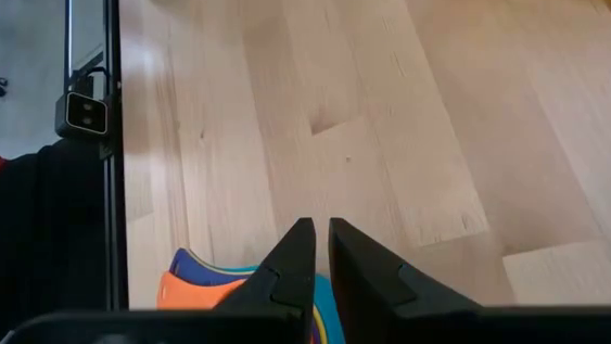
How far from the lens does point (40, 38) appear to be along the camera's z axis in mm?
2464

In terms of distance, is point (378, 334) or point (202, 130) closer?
point (378, 334)

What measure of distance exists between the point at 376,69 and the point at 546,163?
0.124 meters

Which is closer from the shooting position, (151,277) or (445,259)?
(445,259)

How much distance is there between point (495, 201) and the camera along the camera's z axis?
0.204 m

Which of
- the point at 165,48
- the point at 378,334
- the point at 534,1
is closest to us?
the point at 378,334

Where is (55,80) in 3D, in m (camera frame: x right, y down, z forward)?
(-1.615, -0.590, 2.219)

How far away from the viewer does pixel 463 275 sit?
0.203 metres

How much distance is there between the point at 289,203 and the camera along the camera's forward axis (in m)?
0.271

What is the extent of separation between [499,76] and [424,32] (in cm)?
6.1

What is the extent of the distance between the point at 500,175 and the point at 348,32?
154 mm

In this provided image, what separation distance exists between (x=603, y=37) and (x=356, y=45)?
0.147m

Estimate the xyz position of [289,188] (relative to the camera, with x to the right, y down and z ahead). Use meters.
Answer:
(-0.013, 0.013, 0.274)

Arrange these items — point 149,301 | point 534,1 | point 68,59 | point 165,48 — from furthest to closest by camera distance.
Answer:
point 68,59 > point 165,48 > point 149,301 > point 534,1

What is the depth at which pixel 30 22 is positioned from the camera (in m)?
2.604

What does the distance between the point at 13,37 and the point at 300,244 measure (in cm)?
365.2

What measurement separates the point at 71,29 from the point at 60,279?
95.20 inches

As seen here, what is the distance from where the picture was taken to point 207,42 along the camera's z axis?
0.359m

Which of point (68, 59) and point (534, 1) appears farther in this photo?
point (68, 59)

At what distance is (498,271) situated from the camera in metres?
0.195

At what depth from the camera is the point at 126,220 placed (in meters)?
0.364

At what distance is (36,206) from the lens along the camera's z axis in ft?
1.843

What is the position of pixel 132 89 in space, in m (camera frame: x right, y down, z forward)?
(-0.203, -0.097, 0.408)
